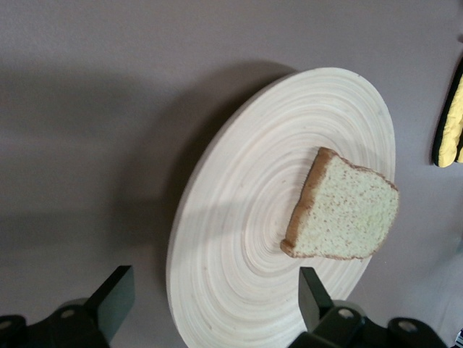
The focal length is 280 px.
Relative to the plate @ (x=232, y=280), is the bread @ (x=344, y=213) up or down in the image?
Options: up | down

up

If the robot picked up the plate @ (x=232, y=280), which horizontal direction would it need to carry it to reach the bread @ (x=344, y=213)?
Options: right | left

right

